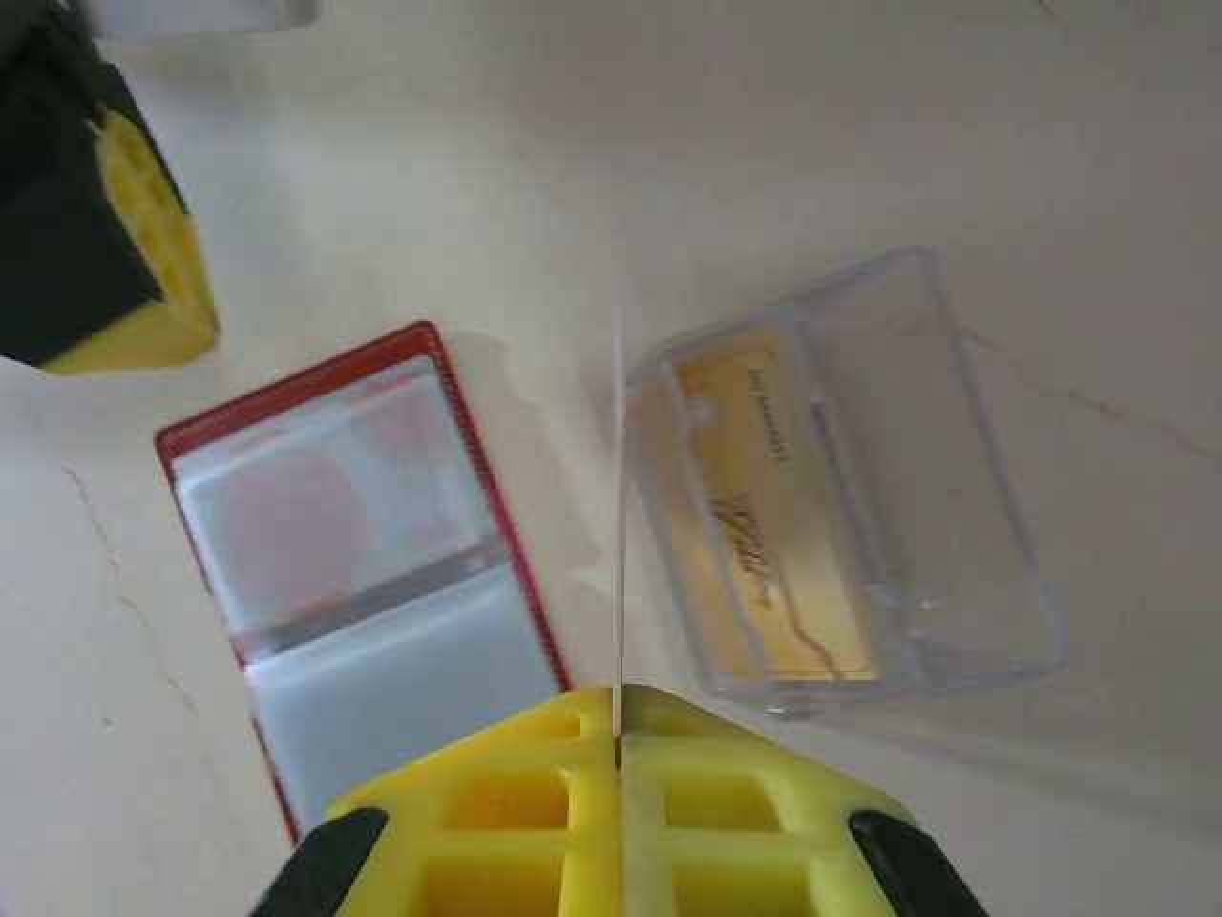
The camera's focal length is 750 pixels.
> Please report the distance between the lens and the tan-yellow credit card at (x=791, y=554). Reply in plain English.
Around 19.4 centimeters.
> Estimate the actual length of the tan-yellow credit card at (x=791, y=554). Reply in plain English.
That's around 9.1 centimeters.
